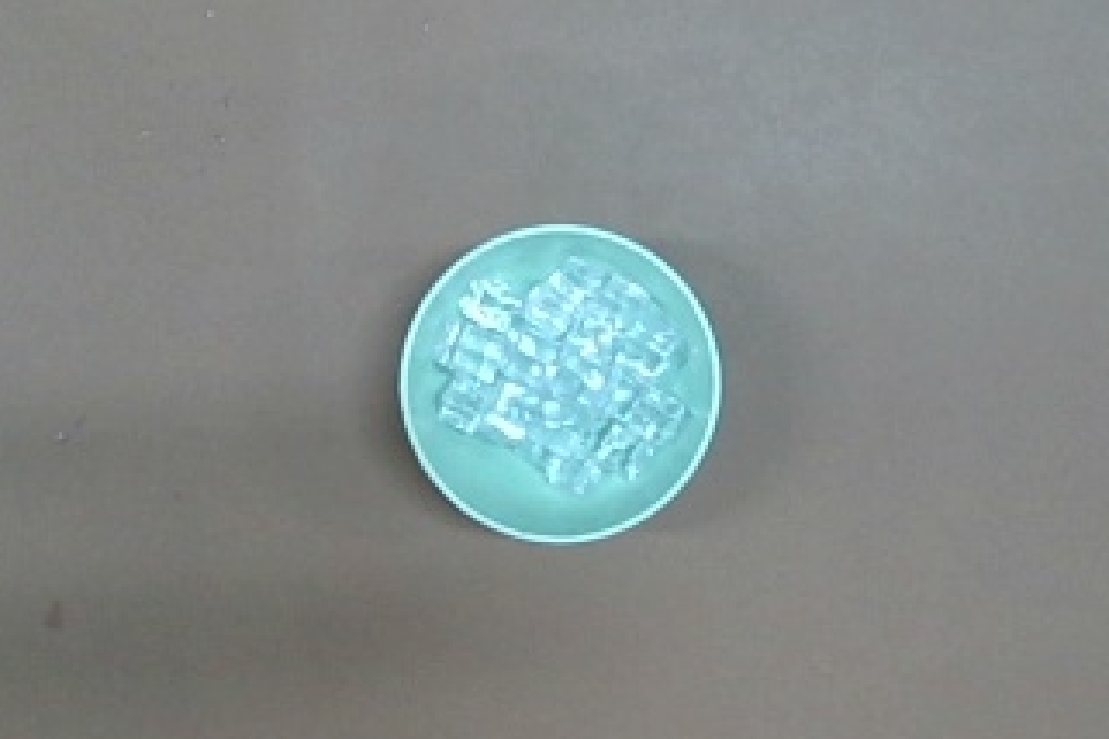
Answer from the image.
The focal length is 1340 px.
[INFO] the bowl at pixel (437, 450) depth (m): 0.577
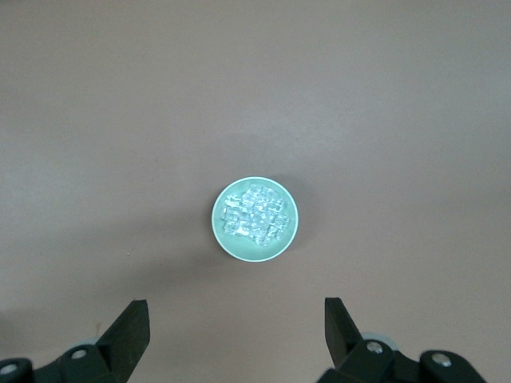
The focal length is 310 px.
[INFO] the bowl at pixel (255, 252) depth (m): 0.512
